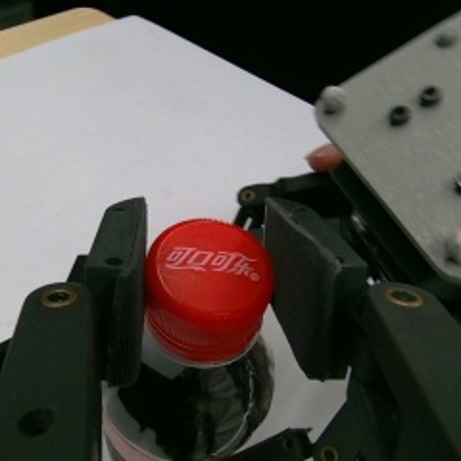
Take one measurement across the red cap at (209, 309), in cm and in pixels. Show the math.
Real size ≈ 3.5 cm
Edges: (209, 219), (209, 362)
Size in the image = 362 − 219 = 143 px
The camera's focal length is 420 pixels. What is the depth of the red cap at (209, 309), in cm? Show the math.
Depth = focal length × real size ÷ size in the image = 420 × 3.5 ÷ 143 = 10.3 cm
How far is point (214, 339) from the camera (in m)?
0.099
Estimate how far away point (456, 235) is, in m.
0.082
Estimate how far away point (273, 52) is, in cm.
72.9
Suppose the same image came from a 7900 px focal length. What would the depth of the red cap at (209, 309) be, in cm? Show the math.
Depth = focal length × real size ÷ size in the image = 7900 × 3.5 ÷ 143 = 193.4 cm
